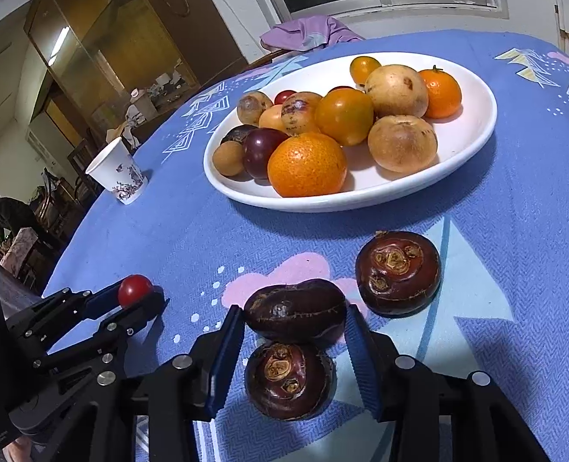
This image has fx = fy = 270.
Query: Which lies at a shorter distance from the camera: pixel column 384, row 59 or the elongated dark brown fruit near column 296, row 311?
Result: elongated dark brown fruit near column 296, row 311
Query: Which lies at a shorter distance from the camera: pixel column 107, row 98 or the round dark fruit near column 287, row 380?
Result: round dark fruit near column 287, row 380
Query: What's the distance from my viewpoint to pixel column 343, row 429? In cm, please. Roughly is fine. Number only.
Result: 9
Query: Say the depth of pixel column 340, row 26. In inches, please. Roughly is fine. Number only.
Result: 31
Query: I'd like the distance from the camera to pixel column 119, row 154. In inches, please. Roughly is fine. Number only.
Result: 12
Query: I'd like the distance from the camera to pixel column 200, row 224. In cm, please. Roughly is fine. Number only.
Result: 23
